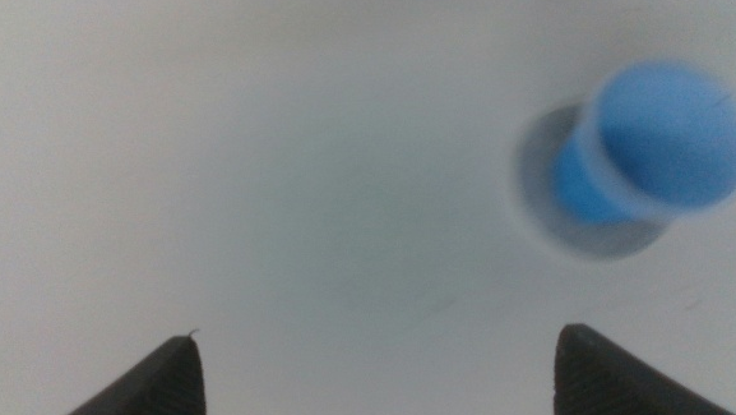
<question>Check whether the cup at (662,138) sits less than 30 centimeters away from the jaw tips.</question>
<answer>yes</answer>
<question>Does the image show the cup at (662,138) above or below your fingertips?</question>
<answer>above</answer>
